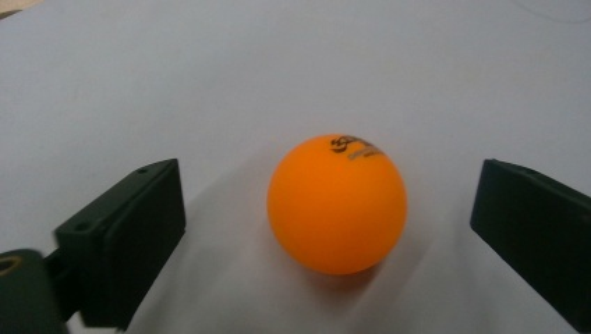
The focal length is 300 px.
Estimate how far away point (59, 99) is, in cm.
12.2
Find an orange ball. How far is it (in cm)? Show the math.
Position in the image: (336, 203)
Endpoints: (280, 162), (393, 247)
Span in pixels = √((393 - 280)² + (247 - 162)²) = 141 px
Actual span ≈ 3.8 cm
Distance = focal length × actual span / span in pixels = 300 × 3.8 / 141 = 8.1 cm
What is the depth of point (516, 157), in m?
0.122
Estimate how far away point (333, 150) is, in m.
0.076
